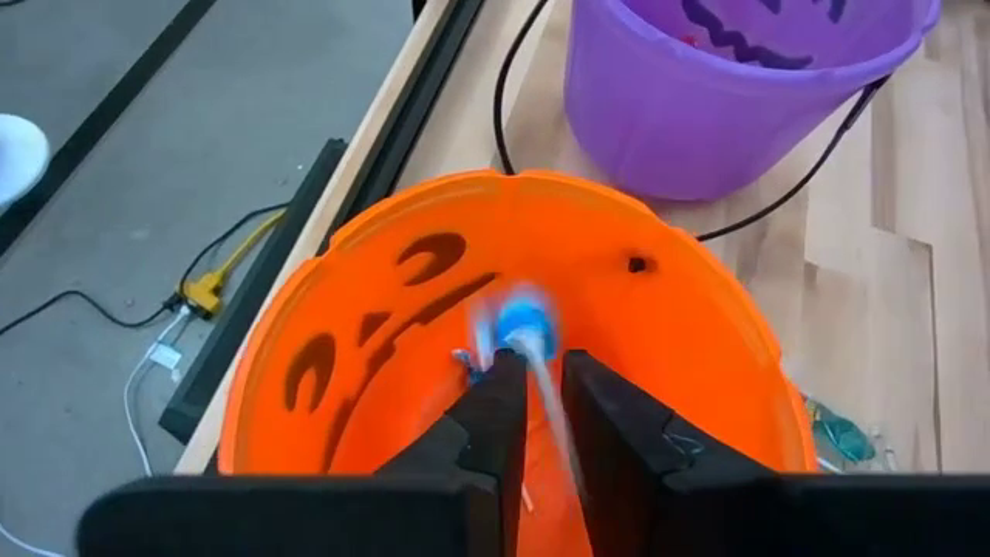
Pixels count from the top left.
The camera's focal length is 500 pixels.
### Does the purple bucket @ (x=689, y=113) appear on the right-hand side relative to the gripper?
Yes

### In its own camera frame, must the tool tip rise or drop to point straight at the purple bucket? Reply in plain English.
It has to go up to point at the purple bucket.

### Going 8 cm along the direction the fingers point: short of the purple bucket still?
Yes

